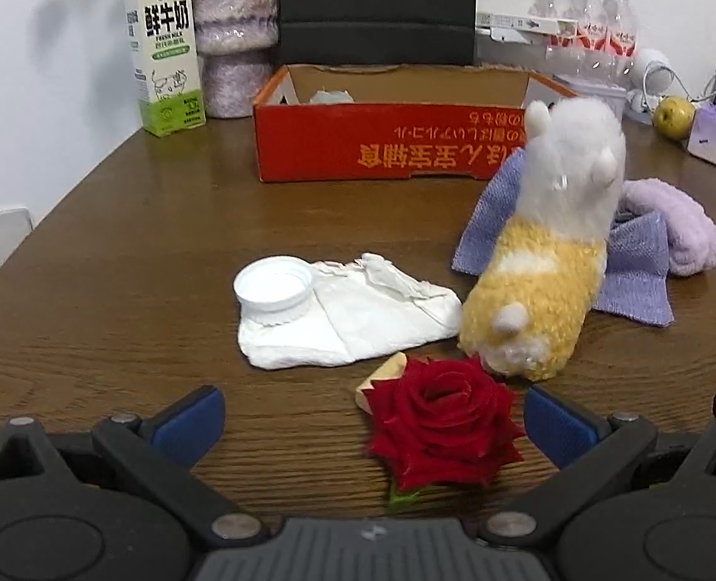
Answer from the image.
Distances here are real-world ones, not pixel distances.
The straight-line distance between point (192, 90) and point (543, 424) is fifty-eight centimetres.
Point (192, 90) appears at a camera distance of fifty-four centimetres.
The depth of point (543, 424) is twelve centimetres.
